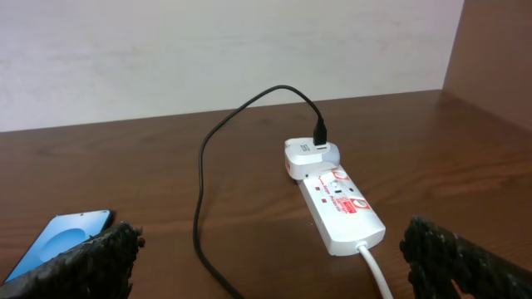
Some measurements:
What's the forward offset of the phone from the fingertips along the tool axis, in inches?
About 6.7 inches.

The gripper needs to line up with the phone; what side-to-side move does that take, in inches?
Left: 9.0 inches.

